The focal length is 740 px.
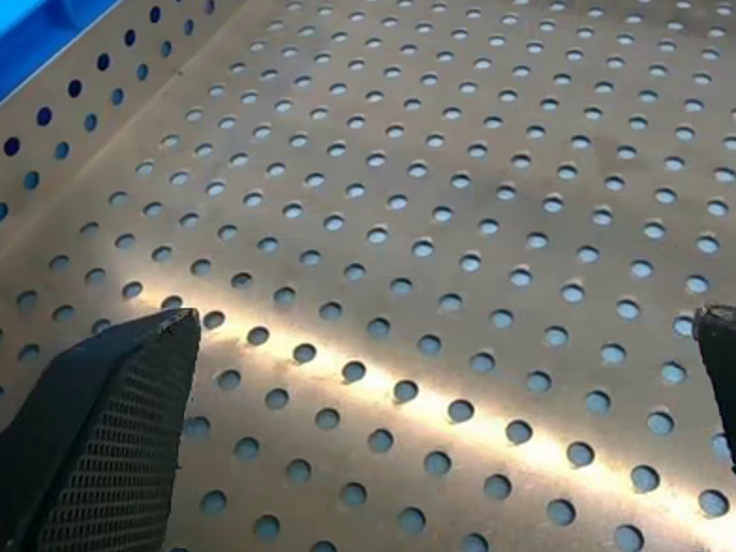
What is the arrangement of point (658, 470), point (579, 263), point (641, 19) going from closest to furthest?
1. point (658, 470)
2. point (579, 263)
3. point (641, 19)

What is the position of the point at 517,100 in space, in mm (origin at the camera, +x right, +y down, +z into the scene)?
(56, -67, 280)

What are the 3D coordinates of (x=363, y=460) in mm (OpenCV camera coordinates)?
(-1, 48, 197)

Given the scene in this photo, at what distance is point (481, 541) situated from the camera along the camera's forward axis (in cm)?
18.2

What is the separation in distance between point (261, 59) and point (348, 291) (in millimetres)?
131

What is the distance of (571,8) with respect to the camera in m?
0.314

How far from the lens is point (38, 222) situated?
26.3cm

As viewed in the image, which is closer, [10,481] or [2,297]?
[10,481]

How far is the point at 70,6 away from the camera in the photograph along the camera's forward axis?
25.4 centimetres

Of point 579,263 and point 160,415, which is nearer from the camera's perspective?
point 160,415

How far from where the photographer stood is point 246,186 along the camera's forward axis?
10.44 inches

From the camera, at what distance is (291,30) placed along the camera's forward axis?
0.322m

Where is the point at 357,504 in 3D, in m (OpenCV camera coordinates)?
(-0.003, 0.058, 0.191)

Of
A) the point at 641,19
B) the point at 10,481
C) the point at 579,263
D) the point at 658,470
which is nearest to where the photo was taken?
the point at 10,481

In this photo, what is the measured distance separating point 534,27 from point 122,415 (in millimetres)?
278

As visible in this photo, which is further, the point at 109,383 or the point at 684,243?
the point at 684,243

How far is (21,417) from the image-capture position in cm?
6.8

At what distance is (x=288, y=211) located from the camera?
259 mm

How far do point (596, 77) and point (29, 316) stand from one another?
22.1cm

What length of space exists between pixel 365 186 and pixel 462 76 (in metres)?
0.070

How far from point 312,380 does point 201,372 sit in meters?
0.033

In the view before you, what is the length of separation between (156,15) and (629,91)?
0.186m

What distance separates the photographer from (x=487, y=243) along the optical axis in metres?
0.239
